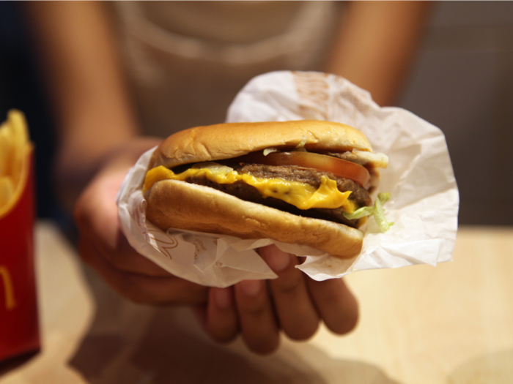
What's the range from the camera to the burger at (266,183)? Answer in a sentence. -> From where the picture was taken, the burger at (266,183) is about 22.0 centimetres away.
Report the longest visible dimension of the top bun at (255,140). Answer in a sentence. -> The true length of the top bun at (255,140), not its pixel size, is 9.2 centimetres.
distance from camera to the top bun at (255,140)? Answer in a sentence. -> In camera coordinates, the top bun at (255,140) has a depth of 22.2 centimetres.
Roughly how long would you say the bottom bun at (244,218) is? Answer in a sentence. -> Lengthwise, the bottom bun at (244,218) comes in at around 9.5 centimetres.
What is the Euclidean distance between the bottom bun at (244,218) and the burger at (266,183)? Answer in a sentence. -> The bottom bun at (244,218) and the burger at (266,183) are 1.8 centimetres apart.
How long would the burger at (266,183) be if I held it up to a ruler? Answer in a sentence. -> The longest side of the burger at (266,183) is approximately 10.3 centimetres.
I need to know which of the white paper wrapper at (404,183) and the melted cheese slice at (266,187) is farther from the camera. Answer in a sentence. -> Looking at the white paper wrapper at (404,183) and the melted cheese slice at (266,187), the one further back is the white paper wrapper.
